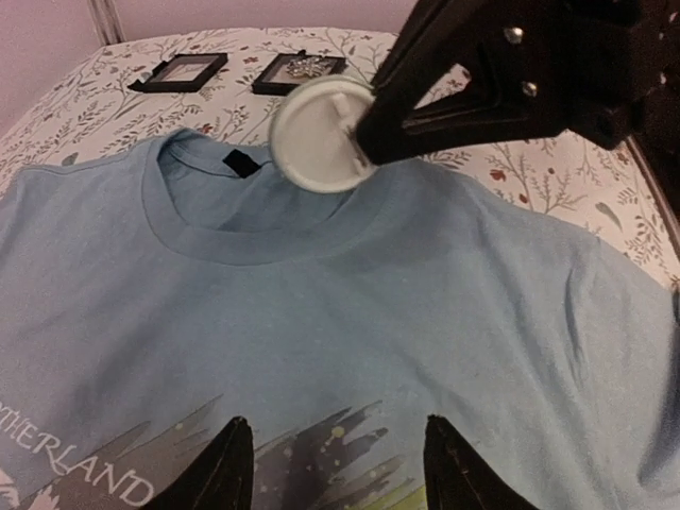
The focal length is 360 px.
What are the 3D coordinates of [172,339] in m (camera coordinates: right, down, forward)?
(-0.081, 0.044, 0.163)

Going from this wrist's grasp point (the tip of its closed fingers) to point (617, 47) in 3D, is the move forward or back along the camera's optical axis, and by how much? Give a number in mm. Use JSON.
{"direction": "back", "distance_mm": 21}

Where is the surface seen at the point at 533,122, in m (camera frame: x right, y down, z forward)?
(0.070, -0.046, 0.111)

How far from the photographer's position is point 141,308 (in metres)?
0.17

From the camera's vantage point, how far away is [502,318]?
0.17m

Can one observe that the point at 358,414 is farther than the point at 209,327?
No

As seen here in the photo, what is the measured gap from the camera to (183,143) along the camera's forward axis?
246 mm

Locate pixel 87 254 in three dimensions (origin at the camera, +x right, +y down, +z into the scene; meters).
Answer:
(-0.159, 0.003, 0.194)

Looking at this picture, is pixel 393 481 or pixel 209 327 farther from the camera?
pixel 209 327

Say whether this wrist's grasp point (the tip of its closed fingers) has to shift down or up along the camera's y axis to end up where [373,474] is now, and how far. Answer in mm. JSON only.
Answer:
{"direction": "down", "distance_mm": 39}

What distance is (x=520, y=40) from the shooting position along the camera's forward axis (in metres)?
0.09

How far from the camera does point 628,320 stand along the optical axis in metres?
0.16

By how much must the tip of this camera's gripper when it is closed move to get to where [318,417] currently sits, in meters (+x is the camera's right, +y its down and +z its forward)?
(-0.008, 0.019, 0.049)

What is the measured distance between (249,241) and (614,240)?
236 millimetres

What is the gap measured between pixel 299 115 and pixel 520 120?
77 mm

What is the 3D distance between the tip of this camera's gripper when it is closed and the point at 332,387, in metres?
0.06

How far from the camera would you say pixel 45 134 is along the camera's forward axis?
291 mm

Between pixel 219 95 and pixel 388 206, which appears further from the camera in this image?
pixel 219 95

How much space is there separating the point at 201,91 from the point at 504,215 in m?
0.28

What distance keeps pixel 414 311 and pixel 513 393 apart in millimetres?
62

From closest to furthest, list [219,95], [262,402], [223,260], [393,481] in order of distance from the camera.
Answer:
[393,481], [262,402], [223,260], [219,95]

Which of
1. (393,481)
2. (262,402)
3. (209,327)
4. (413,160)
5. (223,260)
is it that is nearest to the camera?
(393,481)

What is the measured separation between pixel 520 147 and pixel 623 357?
6.75 inches

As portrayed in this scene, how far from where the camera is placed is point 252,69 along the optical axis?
1.065 ft

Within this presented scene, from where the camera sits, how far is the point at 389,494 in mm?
122

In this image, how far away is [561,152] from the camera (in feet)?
0.81

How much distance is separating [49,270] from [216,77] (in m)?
0.24
